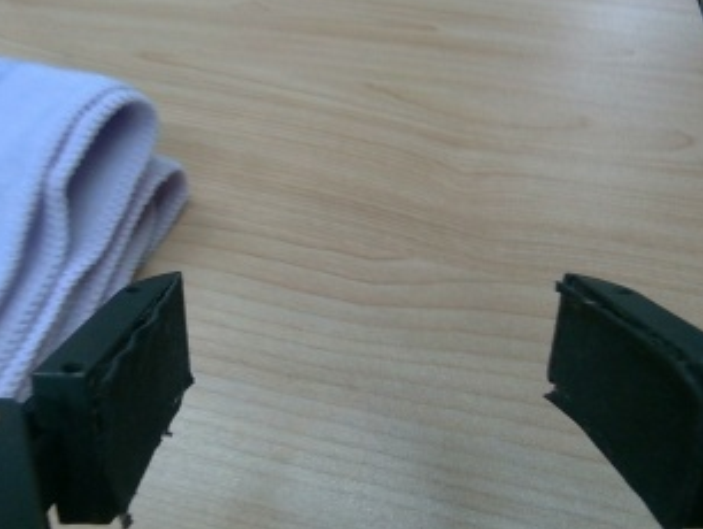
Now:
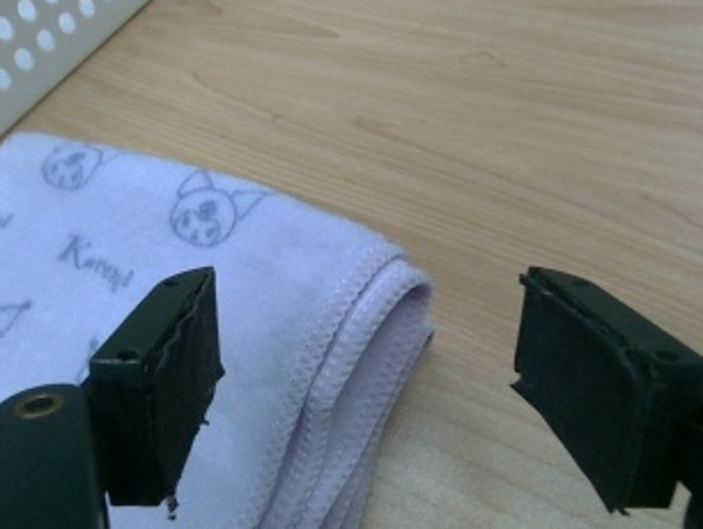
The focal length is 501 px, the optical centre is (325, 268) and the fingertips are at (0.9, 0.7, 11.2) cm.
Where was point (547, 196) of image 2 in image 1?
[296, 92]
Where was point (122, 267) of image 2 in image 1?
out of view
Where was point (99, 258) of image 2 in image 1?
out of view
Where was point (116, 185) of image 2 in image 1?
out of view
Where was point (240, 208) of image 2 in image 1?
out of view
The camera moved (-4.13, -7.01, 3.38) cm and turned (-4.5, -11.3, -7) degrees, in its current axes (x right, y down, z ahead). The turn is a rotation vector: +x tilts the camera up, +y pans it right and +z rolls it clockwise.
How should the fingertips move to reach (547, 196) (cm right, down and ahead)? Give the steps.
Match in image 1: (296, 92)
Lens distortion: small
Corrected for the turn = (296, 92) rotated by (4.5, 11.3, 7) degrees = (421, 48)
Disparity in y = 48 − 196 = -148 px
Pixels from centre = 48 − 268 = -220 px
Depth = (focal length × move down − pixels from centre × move ahead) ÷ disparity = (501 × (-7.01) − (-220) × 3.38) ÷ (-148) = (-3512.01 − (-743.6)) ÷ (-148) = -2768.41 ÷ (-148) = 18.7 cm
Right of the camera = (x − centre x) × depth ÷ focal length = (547 − 325) × 18.7 ÷ 501 = 8.3 cm
Down from the camera = (y − centre y) × depth ÷ focal length = (196 − 268) × 18.7 ÷ 501 = -2.7 cm
Offset = (right, down, depth) − fingertips = (8.3, -2.7, 18.7) − (0.9, 0.7, 11.2) = (7.4, -3.4, 7.5) cm
Between the fingers? no
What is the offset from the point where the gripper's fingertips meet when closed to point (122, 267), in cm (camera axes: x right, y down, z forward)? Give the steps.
Match in image 1: out of view, so can't triangulate
Depth ≈ 14.4 cm
Right of the camera = (x − centre x) × depth ÷ focal length = (122 − 325) × 14.4 ÷ 501 = -5.8 cm
Down from the camera = (y − centre y) × depth ÷ focal length = (267 − 268) × 14.4 ÷ 501 = 0.0 cm
Offset = (right, down, depth) − fingertips = (-5.8, 0.0, 14.4) − (0.9, 0.7, 11.2) = (-6.7, -0.7, 3.2) cm
Between the fingers? no
